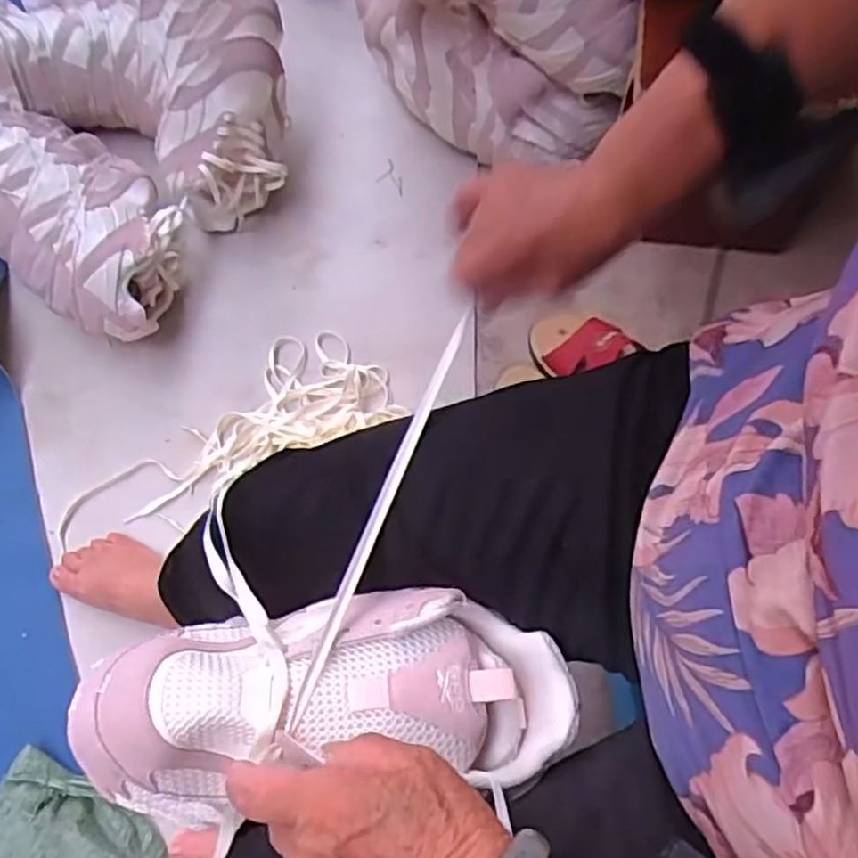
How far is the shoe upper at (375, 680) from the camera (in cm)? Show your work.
Opposite edges: (67, 738), (572, 677)
Physical span ~ 26.3 cm
Span in pixels = sqrt((572 - 67)**2 + (738 - 677)**2) = 509 px
Focal length ~ 710 px
Distance = focal length * physical span / span in pixels = 710 * 26.3 / 509 = 36.7 cm
